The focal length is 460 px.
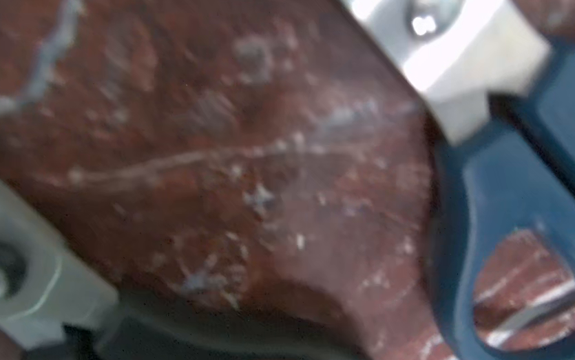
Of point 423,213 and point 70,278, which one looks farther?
point 423,213

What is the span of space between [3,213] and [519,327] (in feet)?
0.37

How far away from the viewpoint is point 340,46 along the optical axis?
0.07 metres

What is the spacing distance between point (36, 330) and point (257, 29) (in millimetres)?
54

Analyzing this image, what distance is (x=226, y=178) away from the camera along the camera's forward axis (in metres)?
0.07

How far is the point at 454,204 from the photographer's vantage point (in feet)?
0.26

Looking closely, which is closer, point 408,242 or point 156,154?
point 156,154

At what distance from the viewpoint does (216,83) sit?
0.205 ft

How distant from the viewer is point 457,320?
90 millimetres

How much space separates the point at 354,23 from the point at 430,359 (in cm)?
7.9

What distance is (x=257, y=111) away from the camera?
0.07 meters

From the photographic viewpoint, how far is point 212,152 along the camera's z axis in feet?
0.22

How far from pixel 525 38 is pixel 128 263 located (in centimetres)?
6.5

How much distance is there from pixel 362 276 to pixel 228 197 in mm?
33

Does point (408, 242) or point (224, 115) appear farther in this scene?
point (408, 242)

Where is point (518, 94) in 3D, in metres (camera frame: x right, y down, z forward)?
(0.033, -0.012, 0.074)

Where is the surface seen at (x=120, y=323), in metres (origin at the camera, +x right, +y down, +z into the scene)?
(-0.027, 0.021, 0.071)

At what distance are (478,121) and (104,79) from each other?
0.06 metres

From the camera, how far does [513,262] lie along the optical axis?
0.10 meters

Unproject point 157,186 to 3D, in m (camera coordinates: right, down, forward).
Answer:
(-0.020, 0.001, 0.067)

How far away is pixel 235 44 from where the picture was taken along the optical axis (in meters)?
0.06
